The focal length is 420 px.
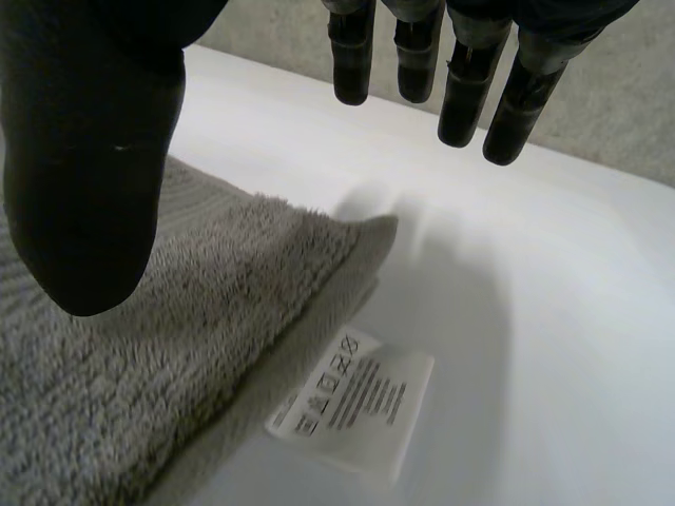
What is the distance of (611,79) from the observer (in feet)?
1.496

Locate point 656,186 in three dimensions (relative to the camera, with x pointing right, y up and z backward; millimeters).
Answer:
(369, 73, -471)

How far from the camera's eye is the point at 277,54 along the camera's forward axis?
1.838 feet

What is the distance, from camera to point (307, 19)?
52.9 centimetres

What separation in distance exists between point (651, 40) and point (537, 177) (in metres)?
0.195

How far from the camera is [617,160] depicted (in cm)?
48.8

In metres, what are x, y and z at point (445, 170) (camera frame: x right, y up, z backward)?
(0.105, 0.075, -0.391)

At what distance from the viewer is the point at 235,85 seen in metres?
0.464

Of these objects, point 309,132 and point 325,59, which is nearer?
point 309,132

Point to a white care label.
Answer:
(353, 405)

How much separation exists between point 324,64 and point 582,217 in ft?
1.205

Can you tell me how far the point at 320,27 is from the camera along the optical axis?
0.529 m

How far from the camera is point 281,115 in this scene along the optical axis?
1.386 ft

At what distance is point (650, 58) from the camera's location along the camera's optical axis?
43.7 cm

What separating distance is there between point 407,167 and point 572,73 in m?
0.249

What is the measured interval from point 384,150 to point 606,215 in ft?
0.692

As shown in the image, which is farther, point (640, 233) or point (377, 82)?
point (377, 82)

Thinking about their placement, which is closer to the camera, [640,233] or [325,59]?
[640,233]
